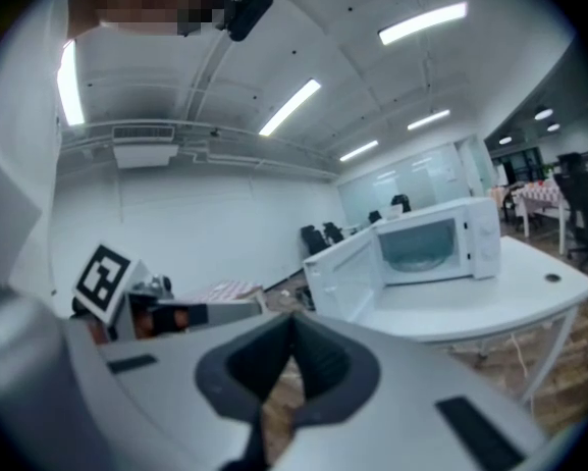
Query: Along the viewing direction, how far away is the point at (429,241)?
Result: 0.58 metres
Query: How far away does the point at (310,176) sit from the point where this was shot?
Result: 5.14 metres
Query: What's nearer the camera in this picture, the door at (344,278) or the point at (307,241)?
Result: the door at (344,278)
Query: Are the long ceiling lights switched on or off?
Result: The long ceiling lights are switched on.
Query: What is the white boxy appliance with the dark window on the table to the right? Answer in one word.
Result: Microwave
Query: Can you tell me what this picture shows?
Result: A wide-angle view from a gripper shows a bright white room with an open microwave on a white table, a black-and-white square marker on the left, and tables and chairs in the background.
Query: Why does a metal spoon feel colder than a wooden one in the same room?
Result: Metal conducts heat away from your hand faster than wood does, so it feels colder even at the same temperature.
